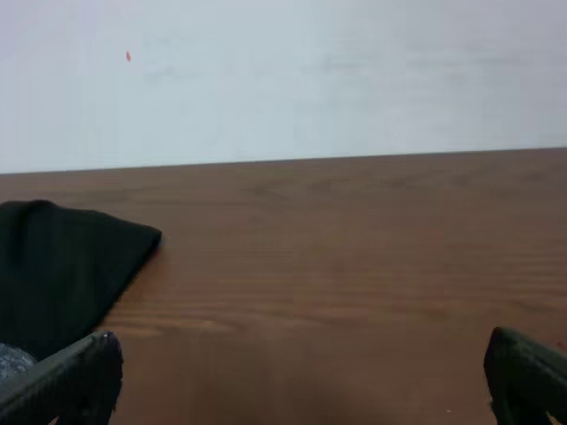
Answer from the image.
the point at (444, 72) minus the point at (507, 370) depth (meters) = 0.478
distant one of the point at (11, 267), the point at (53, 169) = point at (53, 169)
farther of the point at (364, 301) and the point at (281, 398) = point at (364, 301)
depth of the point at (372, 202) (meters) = 0.492
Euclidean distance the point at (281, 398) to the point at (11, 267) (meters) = 0.288
